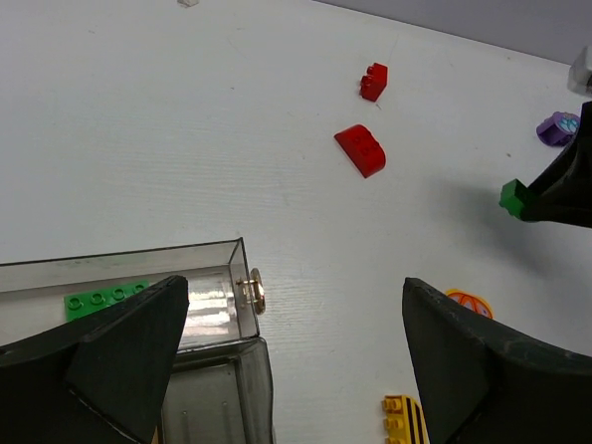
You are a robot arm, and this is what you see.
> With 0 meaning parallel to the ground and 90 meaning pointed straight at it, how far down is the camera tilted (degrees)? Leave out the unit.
61
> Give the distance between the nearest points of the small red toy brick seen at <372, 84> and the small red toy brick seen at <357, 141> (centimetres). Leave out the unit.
6.3
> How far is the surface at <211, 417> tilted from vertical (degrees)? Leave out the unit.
89
